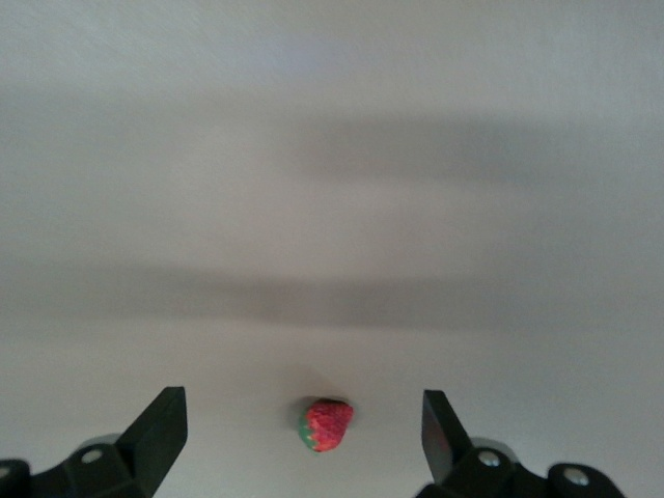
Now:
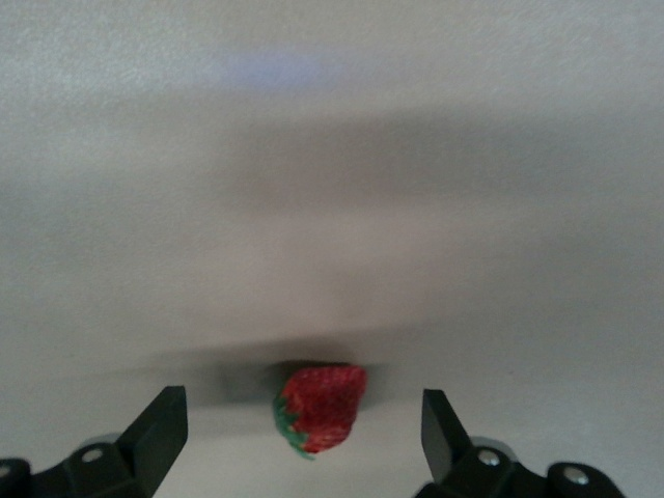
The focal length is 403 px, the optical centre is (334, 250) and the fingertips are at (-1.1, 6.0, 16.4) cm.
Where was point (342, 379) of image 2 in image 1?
[340, 412]
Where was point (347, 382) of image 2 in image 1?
[342, 415]
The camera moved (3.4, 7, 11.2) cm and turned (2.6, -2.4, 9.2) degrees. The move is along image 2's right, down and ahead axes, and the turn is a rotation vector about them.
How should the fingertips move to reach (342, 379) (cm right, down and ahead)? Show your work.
Match in image 1: (340, 412)
Lens distortion: small
Without the rotation = (340, 412) rotated by (-2.6, 2.4, -9.2) degrees = (385, 430)
Disparity in y = 430 - 379 = 51 px
Pixels from centre = 430 - 250 = 180 px
Depth = (focal length * move down - pixels from centre * move ahead) / disparity = (403 * 7 - 180 * 11.2) / 51 = (2821 - 2016) / 51 = 805 / 51 = 15.8 cm
Right of the camera = (x - centre x) * depth / focal length = (342 - 334) * 15.8 / 403 = 0.3 cm
Down from the camera = (y - centre y) * depth / focal length = (379 - 250) * 15.8 / 403 = 5.1 cm
Offset = (right, down, depth) - fingertips = (0.3, 5.1, 15.8) - (-1.1, 6.0, 16.4) = (1.4, -0.9, -0.6) cm
If I closed now, would that point be between the fingertips? yes
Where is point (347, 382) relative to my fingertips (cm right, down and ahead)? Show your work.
Match in image 1: (342, 415)
Lens distortion: small
Without the rotation = (342, 415) rotated by (-2.6, 2.4, -9.2) degrees = (388, 432)
Disparity in y = 432 - 382 = 50 px
Pixels from centre = 432 - 250 = 182 px
Depth = (focal length * move down - pixels from centre * move ahead) / disparity = (403 * 7 - 182 * 11.2) / 50 = (2821 - 2038.4) / 50 = 782.6 / 50 = 15.7 cm
Right of the camera = (x - centre x) * depth / focal length = (347 - 334) * 15.7 / 403 = 0.5 cm
Down from the camera = (y - centre y) * depth / focal length = (382 - 250) * 15.7 / 403 = 5.1 cm
Offset = (right, down, depth) - fingertips = (0.5, 5.1, 15.7) - (-1.1, 6.0, 16.4) = (1.6, -0.9, -0.7) cm
If I closed now, would that point be between the fingertips? yes
